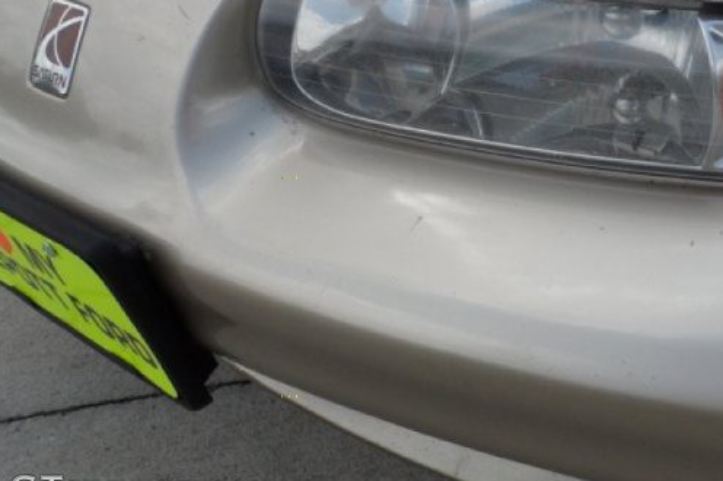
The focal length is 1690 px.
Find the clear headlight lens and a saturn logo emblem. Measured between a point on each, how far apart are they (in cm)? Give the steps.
Clear headlight lens: pixel (631, 77), depth ≈ 99.2 cm
Saturn logo emblem: pixel (59, 47), depth ≈ 111.5 cm
Offset in the image plane ≈ 37.5 cm
Depth offset = 111.5 - 99.2 = 12.3 cm
Total distance = sqrt(offset in the image plane^2 + depth offset^2) = sqrt(37.5^2 + 12.3^2) = 39.5 cm
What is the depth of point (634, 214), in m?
0.975
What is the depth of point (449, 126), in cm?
102.9
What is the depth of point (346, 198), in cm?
102.1
